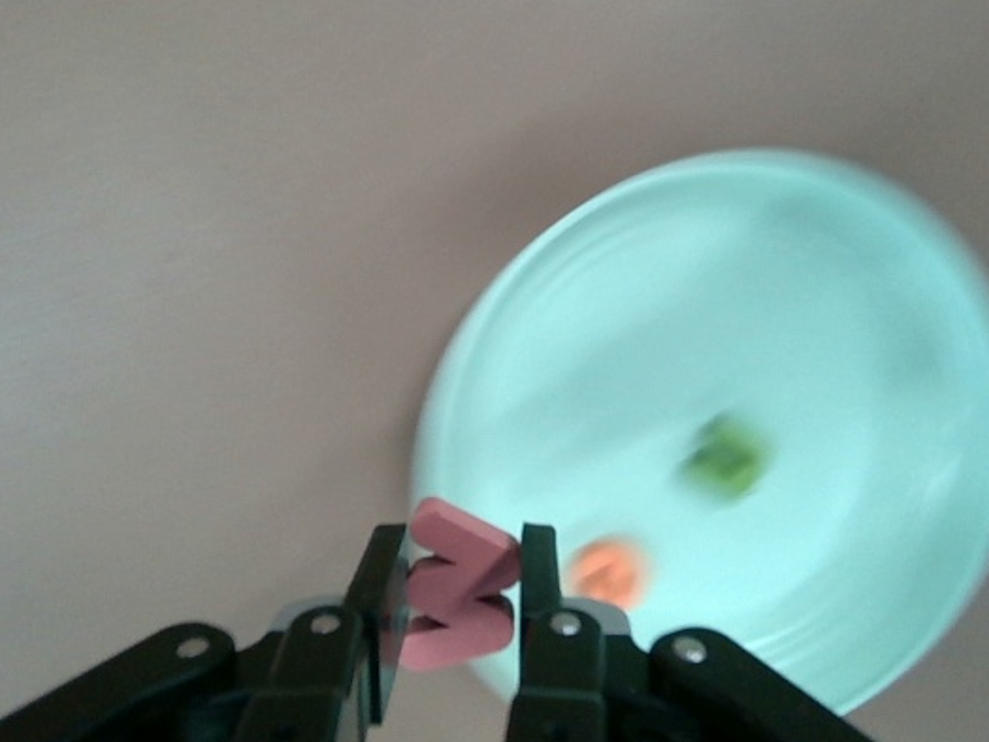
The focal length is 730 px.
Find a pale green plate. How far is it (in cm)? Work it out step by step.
Pixel: (767, 292)
Edges: (652, 559), (894, 186)
Size in the image = sqrt((894 - 652)^2 + (559 - 186)^2) = 445 px
Real size: about 15.5 cm
Distance = focal length * real size / size in the image = 730 * 15.5 / 445 = 25.4 cm
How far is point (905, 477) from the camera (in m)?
0.260
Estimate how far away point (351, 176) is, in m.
0.228
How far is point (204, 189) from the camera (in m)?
0.223
